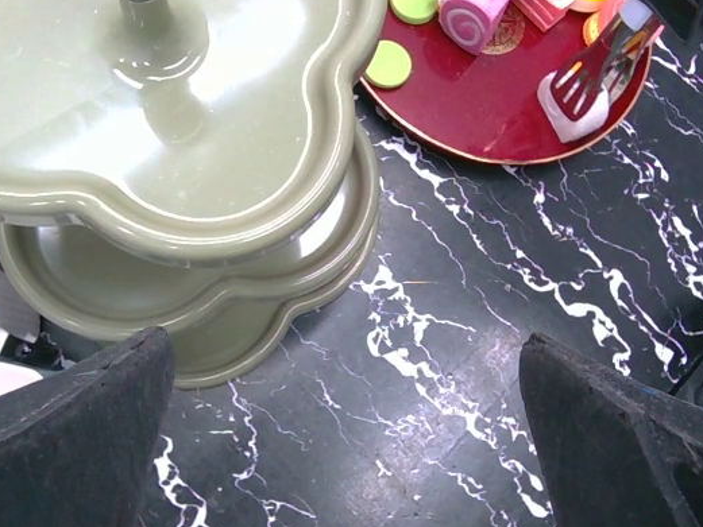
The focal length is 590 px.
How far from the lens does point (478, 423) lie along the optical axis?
47.2 centimetres

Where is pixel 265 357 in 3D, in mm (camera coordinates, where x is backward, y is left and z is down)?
(-446, 66, 72)

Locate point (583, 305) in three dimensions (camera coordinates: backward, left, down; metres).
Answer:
(-0.506, -0.202, 0.036)

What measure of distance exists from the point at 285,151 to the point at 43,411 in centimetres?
16.1

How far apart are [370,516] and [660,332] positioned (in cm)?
29.9

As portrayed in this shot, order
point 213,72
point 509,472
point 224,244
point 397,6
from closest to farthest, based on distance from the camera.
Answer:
1. point 224,244
2. point 213,72
3. point 509,472
4. point 397,6

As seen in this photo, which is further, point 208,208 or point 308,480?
point 308,480

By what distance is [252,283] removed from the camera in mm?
324

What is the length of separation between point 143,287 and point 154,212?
0.116 meters

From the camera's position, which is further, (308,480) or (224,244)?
(308,480)

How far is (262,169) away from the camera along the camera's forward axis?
9.09 inches

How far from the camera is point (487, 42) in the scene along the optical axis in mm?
524

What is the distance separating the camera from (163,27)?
22.8cm

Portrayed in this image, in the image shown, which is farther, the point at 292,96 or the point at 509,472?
the point at 509,472

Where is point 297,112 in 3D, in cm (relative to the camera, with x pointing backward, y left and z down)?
(-23.8, 2.2, -6.2)

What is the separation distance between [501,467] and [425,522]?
0.247 ft

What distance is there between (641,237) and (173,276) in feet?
1.369

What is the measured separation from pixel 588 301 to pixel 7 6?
462 mm

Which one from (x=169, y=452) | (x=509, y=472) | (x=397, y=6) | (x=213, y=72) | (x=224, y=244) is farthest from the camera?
(x=397, y=6)

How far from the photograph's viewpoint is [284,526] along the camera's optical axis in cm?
43.5

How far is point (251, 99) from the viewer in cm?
23.8

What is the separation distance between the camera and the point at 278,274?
33.0 cm

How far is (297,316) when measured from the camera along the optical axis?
1.527 feet
